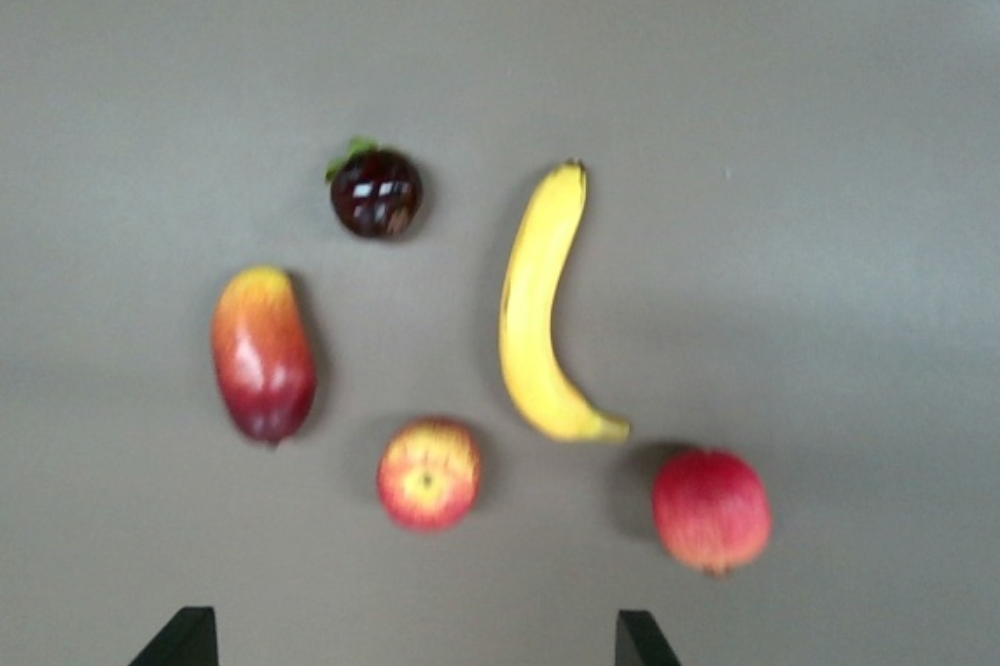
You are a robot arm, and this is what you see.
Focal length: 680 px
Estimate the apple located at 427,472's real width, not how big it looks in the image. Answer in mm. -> To grasp the apple located at 427,472, the gripper must open about 67 millimeters.
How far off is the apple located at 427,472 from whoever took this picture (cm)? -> The distance from the camera to the apple located at 427,472 is 44.0 centimeters.
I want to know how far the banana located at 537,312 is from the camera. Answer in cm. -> The banana located at 537,312 appears at a camera distance of 44.4 centimeters.
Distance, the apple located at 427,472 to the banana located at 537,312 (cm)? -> The distance separating the apple located at 427,472 and the banana located at 537,312 is roughly 12.7 centimeters.
